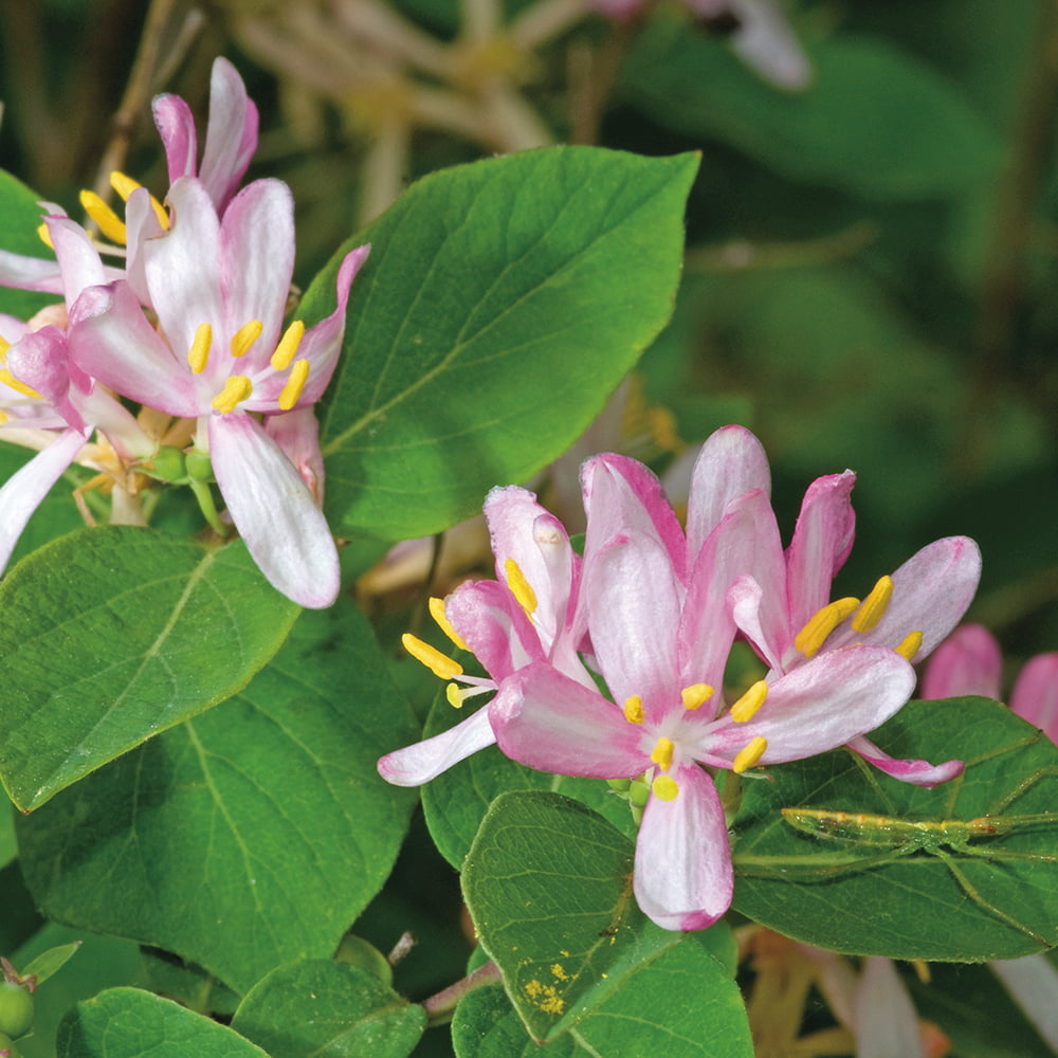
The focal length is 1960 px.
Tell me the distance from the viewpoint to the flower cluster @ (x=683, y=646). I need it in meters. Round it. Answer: 0.10 m
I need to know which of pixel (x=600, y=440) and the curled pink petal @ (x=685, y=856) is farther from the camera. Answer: pixel (x=600, y=440)
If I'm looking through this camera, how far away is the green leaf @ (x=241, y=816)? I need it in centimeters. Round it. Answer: 11 cm
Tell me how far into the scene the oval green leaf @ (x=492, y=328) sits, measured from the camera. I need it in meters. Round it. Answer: 0.12 m
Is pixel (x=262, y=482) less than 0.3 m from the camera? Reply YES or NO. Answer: YES
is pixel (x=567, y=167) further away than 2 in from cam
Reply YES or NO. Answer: YES
